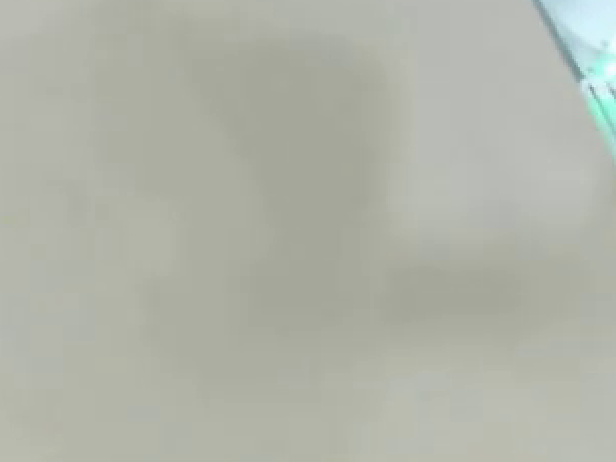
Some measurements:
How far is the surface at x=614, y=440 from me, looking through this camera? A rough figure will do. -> 0.37 m
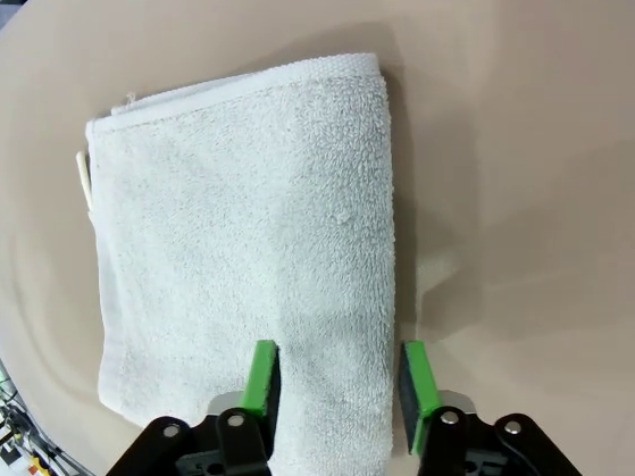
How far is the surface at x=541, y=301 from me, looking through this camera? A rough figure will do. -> 0.13 m
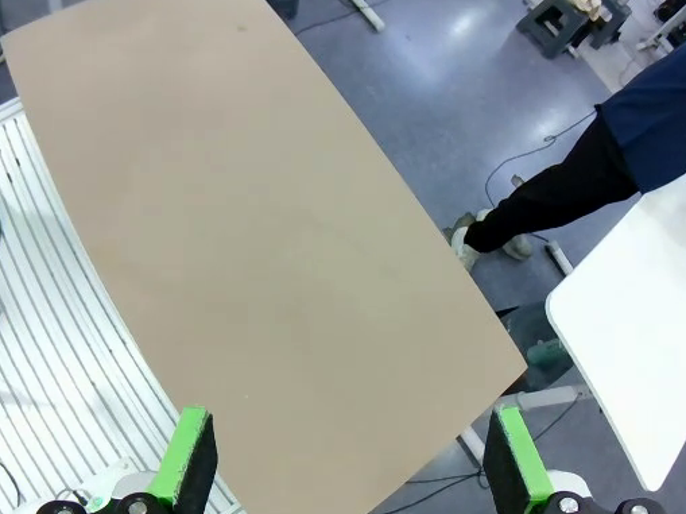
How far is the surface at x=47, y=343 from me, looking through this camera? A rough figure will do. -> 0.78 m
